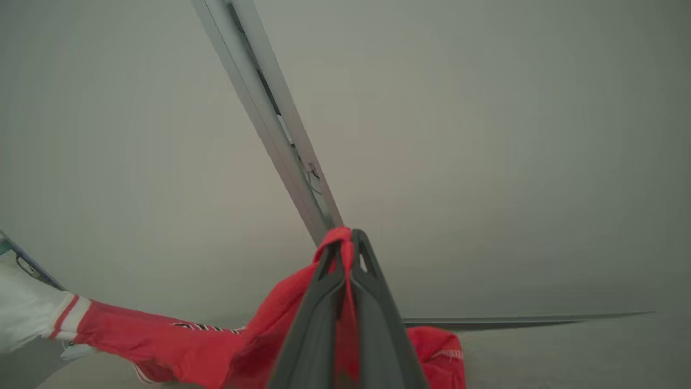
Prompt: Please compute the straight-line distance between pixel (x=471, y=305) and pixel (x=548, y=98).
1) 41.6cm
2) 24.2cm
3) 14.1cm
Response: 1

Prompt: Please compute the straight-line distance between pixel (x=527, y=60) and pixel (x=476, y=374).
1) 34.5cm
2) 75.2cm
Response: 1

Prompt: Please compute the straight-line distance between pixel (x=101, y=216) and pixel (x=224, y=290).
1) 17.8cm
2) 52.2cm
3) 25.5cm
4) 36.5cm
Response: 4

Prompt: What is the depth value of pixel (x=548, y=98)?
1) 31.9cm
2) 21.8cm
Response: 1

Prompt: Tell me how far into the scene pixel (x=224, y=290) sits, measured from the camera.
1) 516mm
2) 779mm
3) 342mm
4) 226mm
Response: 2

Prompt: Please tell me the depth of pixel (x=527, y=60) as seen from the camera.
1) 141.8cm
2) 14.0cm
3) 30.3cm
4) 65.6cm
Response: 3

